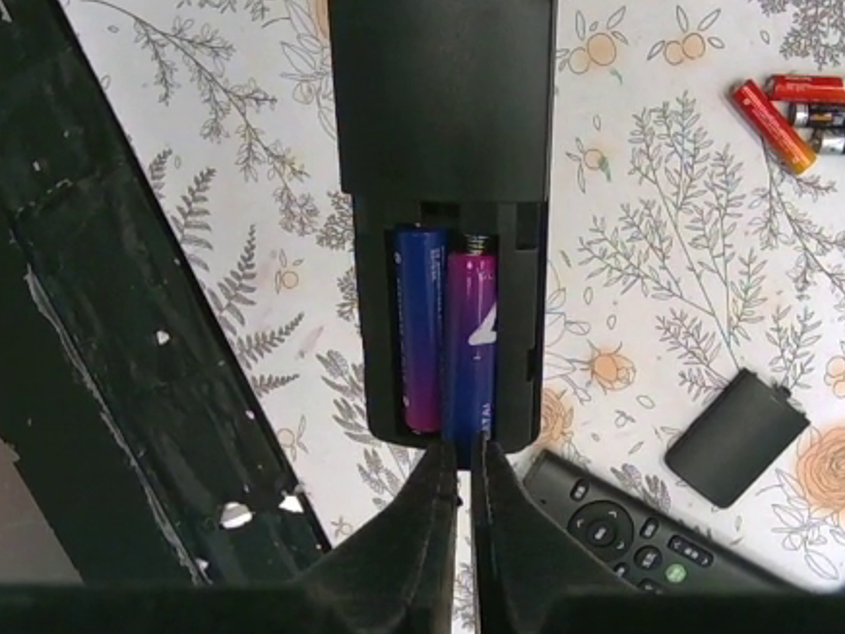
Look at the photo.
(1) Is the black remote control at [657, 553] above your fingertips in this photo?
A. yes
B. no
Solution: B
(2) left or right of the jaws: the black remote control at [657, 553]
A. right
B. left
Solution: A
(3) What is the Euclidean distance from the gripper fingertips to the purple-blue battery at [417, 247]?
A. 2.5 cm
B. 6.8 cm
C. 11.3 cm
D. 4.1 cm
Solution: D
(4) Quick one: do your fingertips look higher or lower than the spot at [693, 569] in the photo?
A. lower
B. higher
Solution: B
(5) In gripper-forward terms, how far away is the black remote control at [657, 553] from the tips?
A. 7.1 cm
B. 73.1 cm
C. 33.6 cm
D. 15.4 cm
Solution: A
